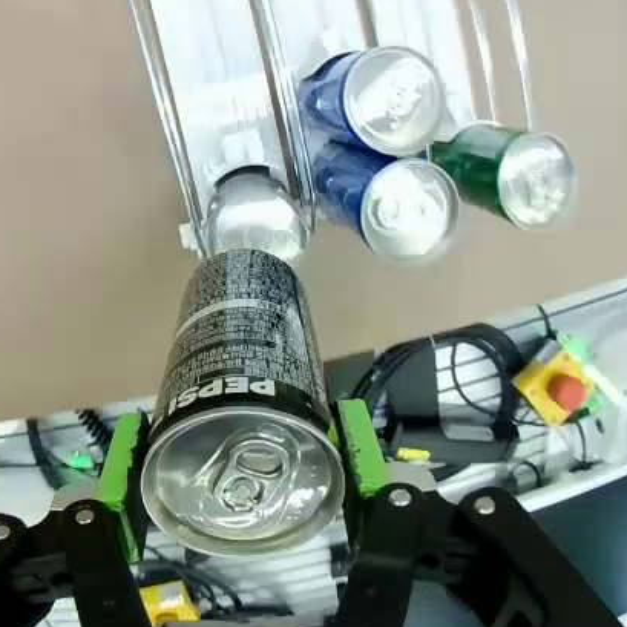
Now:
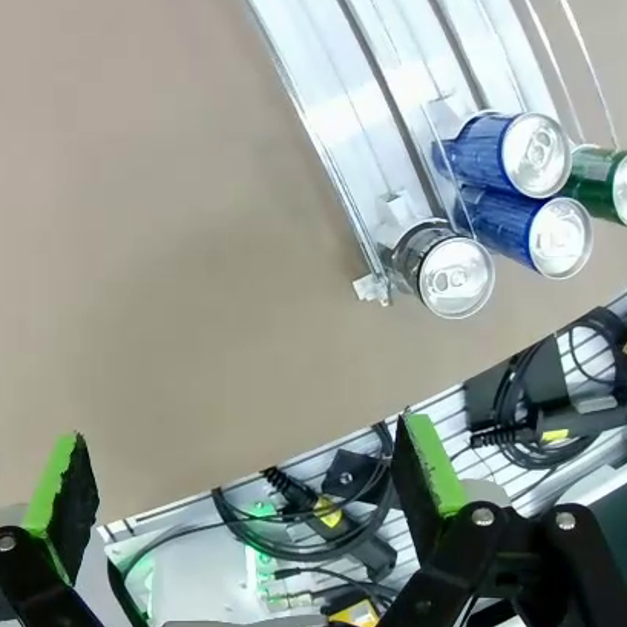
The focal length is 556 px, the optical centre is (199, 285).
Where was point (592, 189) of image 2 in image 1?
[479, 170]
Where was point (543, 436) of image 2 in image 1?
[399, 452]
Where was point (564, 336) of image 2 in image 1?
[446, 350]
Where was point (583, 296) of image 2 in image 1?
[462, 305]
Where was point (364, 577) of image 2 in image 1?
[180, 556]
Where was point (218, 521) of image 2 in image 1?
[31, 462]
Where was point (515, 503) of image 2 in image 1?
hidden
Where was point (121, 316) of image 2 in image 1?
out of view
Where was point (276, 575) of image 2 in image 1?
hidden
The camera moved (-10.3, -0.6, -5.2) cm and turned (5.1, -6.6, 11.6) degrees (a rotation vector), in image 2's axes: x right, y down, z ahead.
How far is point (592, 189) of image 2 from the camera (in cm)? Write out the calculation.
Same point in image 1: (479, 170)
Lens distortion: too large to triangulate
Depth ≈ 31.2 cm
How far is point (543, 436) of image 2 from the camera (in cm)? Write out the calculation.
Same point in image 1: (399, 452)
Lens distortion: too large to triangulate
Depth ≈ 58.5 cm
